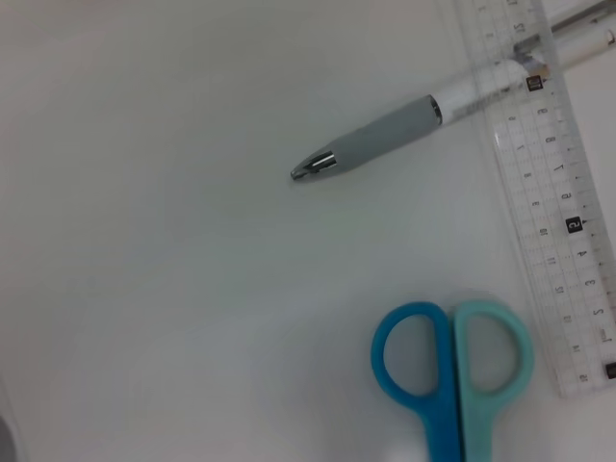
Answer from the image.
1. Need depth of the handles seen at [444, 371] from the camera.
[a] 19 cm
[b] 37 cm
[a] 19 cm
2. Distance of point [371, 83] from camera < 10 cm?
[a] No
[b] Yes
[a] No
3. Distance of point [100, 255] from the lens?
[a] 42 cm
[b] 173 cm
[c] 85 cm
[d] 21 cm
[d] 21 cm
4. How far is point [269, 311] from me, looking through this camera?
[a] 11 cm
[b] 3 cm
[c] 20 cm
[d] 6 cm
[c] 20 cm
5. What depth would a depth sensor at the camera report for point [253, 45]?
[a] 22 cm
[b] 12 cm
[a] 22 cm
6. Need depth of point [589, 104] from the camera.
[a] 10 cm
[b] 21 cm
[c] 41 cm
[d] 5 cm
[b] 21 cm
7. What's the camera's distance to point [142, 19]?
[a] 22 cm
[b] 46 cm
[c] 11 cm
[a] 22 cm
